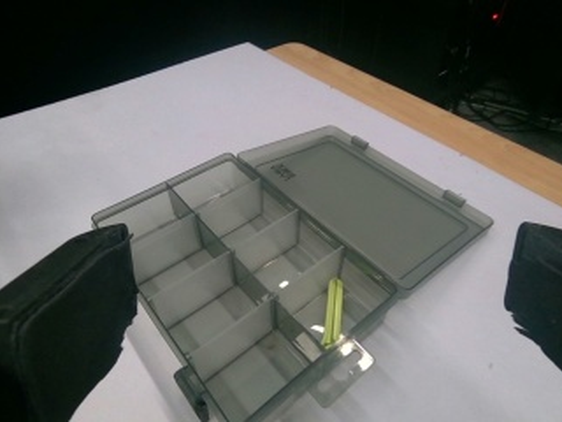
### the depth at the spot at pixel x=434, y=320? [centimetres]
about 27.2 cm

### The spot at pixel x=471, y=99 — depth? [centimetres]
about 181.5 cm

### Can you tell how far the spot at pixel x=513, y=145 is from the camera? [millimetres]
about 454 mm

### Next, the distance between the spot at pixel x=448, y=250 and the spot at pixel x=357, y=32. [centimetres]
about 146.6 cm

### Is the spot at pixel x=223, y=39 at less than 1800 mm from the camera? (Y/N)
Y

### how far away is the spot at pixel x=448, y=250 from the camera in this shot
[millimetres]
about 308 mm

